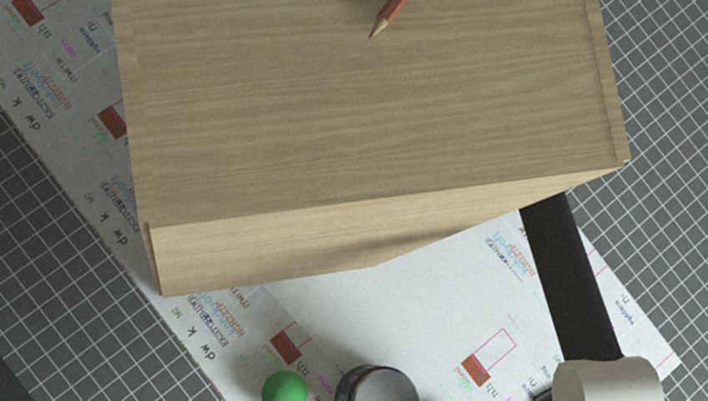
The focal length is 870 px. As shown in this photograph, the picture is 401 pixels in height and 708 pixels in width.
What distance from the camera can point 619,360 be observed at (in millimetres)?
686

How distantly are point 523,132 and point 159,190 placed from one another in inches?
8.05

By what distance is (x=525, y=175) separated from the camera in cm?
48.8

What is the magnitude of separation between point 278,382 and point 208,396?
707 millimetres

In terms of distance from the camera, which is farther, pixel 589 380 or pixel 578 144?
pixel 589 380

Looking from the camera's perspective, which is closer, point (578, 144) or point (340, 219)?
point (578, 144)

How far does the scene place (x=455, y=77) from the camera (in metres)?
0.489

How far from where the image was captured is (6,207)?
1.676 metres

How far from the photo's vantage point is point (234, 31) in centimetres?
46.8

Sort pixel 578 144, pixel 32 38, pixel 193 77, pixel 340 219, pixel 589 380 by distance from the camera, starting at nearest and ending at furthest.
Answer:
pixel 193 77, pixel 578 144, pixel 340 219, pixel 589 380, pixel 32 38

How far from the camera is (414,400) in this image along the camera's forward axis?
100.6 cm

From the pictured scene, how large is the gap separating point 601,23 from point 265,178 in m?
0.222

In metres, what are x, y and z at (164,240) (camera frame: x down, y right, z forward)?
(0.023, -0.109, 0.497)

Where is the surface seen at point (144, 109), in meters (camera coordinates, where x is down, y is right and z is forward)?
(-0.047, -0.109, 0.451)

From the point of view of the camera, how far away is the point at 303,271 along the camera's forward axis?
38.77 inches

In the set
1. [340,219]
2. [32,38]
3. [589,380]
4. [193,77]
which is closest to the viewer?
[193,77]

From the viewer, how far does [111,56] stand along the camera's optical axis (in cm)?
111.0

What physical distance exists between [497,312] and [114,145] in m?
0.543

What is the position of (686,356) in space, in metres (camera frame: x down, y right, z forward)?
(0.344, 0.736, 1.915)

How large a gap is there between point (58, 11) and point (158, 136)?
2.430 feet

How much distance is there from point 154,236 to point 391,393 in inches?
23.15

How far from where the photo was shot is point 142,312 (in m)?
1.695
